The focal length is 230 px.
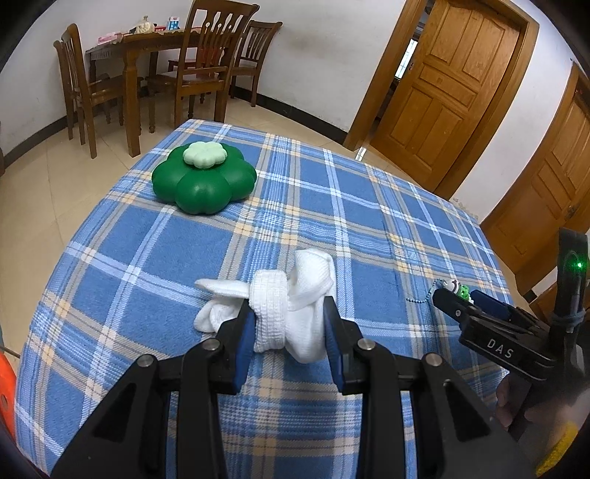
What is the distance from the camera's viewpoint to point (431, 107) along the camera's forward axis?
1.372m

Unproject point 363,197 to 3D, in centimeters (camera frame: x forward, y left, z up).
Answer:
(25.7, -8.4, 5.5)

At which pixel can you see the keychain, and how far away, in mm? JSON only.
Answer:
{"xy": [457, 285], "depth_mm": 181}

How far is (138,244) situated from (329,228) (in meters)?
0.161

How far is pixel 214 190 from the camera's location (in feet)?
0.545

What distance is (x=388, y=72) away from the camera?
1.206 meters

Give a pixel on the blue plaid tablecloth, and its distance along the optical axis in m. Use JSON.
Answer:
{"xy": [332, 206], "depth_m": 0.227}

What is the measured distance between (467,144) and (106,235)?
2028mm

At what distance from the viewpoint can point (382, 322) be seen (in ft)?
0.509

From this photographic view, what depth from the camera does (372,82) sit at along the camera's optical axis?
1300 mm

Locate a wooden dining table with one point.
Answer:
[147,40]

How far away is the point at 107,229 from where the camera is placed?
138 millimetres

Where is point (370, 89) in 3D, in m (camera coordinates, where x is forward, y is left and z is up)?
(1.347, -0.585, 1.161)

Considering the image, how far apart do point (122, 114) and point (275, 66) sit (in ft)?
4.598

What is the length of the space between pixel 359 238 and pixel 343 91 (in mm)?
1774

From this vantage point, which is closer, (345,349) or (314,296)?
(345,349)

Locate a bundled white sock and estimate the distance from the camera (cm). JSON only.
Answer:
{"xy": [306, 272], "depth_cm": 11.5}

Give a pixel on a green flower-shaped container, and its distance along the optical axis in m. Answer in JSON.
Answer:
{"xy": [202, 180], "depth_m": 0.164}

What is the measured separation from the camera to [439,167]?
154.2cm

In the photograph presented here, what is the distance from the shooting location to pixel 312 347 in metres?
0.102

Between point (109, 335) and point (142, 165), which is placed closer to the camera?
point (109, 335)

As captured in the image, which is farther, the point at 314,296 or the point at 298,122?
the point at 298,122
